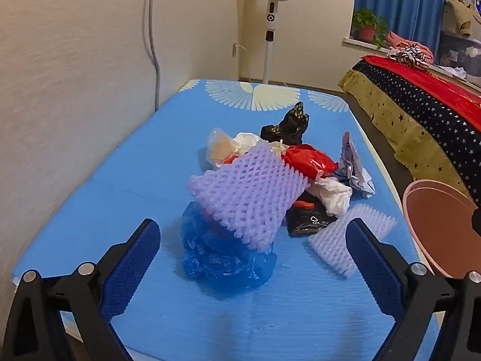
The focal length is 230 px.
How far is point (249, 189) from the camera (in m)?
0.218
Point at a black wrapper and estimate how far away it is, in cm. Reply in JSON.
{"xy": [309, 223], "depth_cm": 25.9}
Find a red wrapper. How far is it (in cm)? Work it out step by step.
Position in the image: (309, 159)
Endpoints: (289, 147), (329, 175)
Size in pixels = √((329 - 289)² + (175 - 147)²) = 49 px
Real size ≈ 6.5 cm
Depth = focal length · real size / size in pixels = 230 · 6.5 / 49 = 30.5 cm
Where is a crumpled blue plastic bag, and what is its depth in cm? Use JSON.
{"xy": [223, 256], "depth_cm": 18.6}
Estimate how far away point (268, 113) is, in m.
0.535
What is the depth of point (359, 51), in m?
1.506
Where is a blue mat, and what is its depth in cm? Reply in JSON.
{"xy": [83, 210], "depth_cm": 23.2}
